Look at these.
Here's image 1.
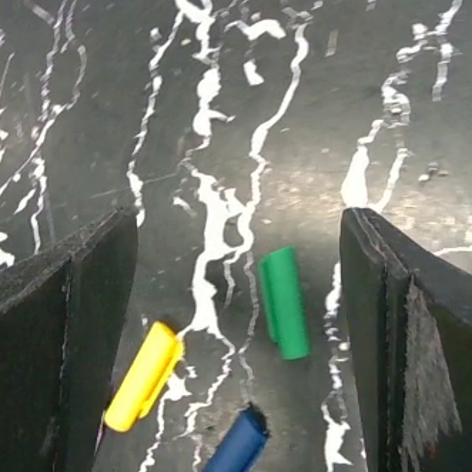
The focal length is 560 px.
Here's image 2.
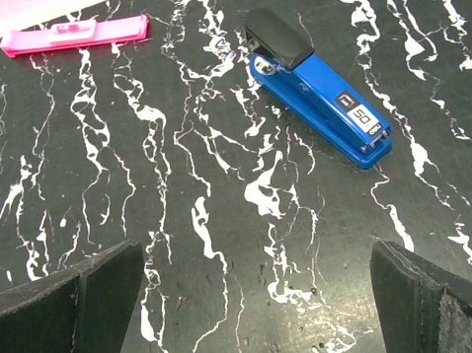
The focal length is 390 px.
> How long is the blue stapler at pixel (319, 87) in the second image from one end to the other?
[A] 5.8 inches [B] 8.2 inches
[A]
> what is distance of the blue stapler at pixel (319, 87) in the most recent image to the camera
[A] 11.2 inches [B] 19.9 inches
[A]
